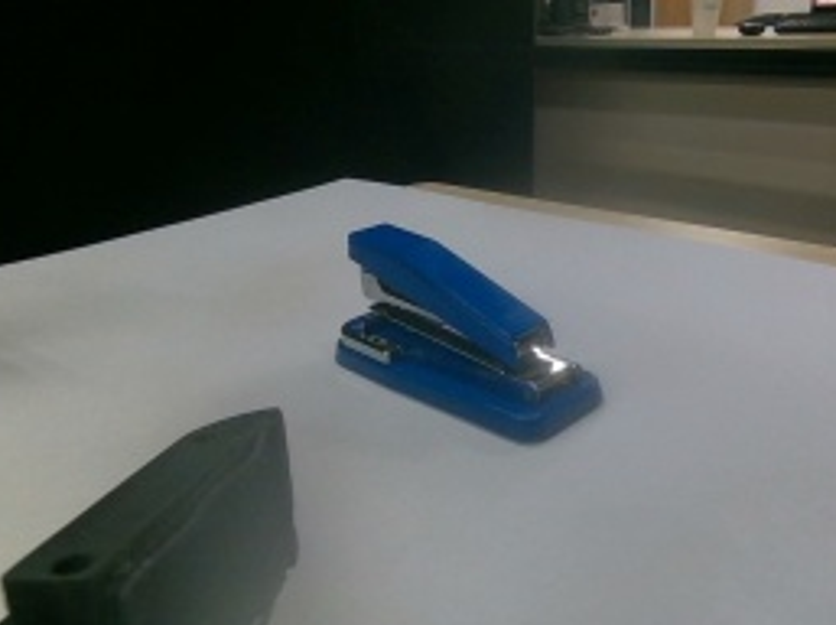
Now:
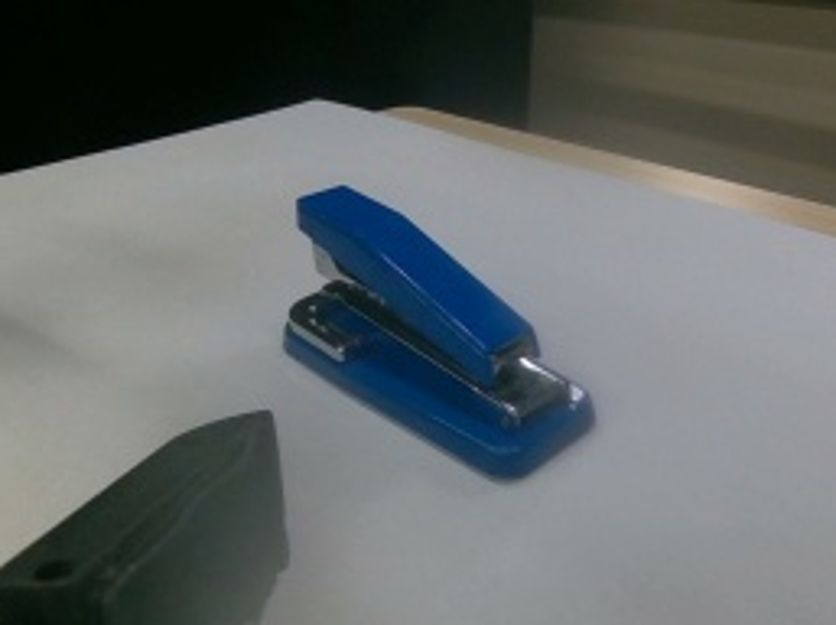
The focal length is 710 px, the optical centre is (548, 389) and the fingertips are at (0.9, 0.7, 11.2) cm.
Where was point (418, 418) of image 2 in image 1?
[453, 401]
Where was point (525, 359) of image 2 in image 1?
[542, 350]
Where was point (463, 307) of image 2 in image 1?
[490, 307]
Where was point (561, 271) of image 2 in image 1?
[572, 296]
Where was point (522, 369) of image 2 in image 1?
[540, 360]
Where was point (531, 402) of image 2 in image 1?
[550, 379]
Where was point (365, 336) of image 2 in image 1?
[407, 342]
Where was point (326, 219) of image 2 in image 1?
[373, 247]
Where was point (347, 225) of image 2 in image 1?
[391, 250]
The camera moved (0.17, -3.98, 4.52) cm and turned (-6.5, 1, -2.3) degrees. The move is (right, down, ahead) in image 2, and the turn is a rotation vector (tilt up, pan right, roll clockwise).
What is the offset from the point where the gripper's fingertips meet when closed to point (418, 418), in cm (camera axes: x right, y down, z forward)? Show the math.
Same point in image 1: (453, 401)
Lens distortion: small
Corrected for the turn = (453, 401) rotated by (6.5, -1, 2.3) degrees = (441, 316)
Disparity in y = 316 - 418 = -102 px
Pixels from centre = 316 - 389 = -73 px
Depth = (focal length · move down - pixels from centre · move ahead) / disparity = (710 · (-3.98) - (-73) · 4.52) / (-102) = (-2825.8 - (-329.96)) / (-102) = -2495.84 / (-102) = 24.5 cm
Right of the camera = (x - centre x) · depth / focal length = (418 - 548) · 24.5 / 710 = -4.5 cm
Down from the camera = (y - centre y) · depth / focal length = (418 - 389) · 24.5 / 710 = 1.0 cm
Offset = (right, down, depth) - fingertips = (-4.5, 1.0, 24.5) - (0.9, 0.7, 11.2) = (-5.4, 0.3, 13.3) cm
Would the fingertips close on that exact spot? no
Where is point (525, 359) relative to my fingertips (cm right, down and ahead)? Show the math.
Same point in image 1: (542, 350)
Lens distortion: small
Corrected for the turn = (542, 350) rotated by (6.5, -1, 2.3) degrees = (533, 268)
Disparity in y = 268 - 359 = -91 px
Pixels from centre = 268 - 389 = -121 px
Depth = (focal length · move down - pixels from centre · move ahead) / disparity = (710 · (-3.98) - (-121) · 4.52) / (-91) = (-2825.8 - (-546.92)) / (-91) = -2278.88 / (-91) = 25.0 cm
Right of the camera = (x - centre x) · depth / focal length = (525 - 548) · 25.0 / 710 = -0.8 cm
Down from the camera = (y - centre y) · depth / focal length = (359 - 389) · 25.0 / 710 = -1.1 cm
Offset = (right, down, depth) - fingertips = (-0.8, -1.1, 25.0) - (0.9, 0.7, 11.2) = (-1.7, -1.8, 13.8) cm
Would the fingertips close on that exact spot? no
